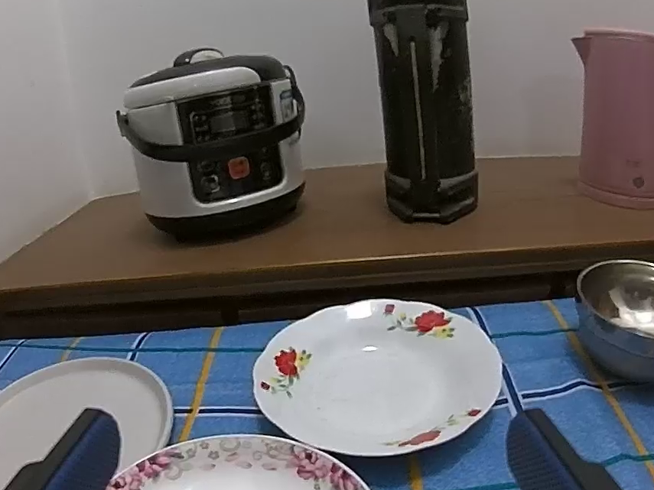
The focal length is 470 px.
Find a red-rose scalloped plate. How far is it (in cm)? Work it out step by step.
Position in the image: (379, 377)
Edge pixels: (252, 378), (503, 378)
Span in pixels = 503 - 252 = 251 px
Physical span ≈ 17.6 cm
Distance = focal length · physical span / span in pixels = 470 · 17.6 / 251 = 33.0 cm
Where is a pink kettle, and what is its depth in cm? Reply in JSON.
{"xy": [639, 117], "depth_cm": 45.5}
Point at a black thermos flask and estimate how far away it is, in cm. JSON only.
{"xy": [424, 79], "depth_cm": 42.9}
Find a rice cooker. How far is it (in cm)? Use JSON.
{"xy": [218, 140], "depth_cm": 47.5}
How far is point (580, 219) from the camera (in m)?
0.48
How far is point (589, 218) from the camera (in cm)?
47.8
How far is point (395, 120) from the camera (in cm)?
48.6
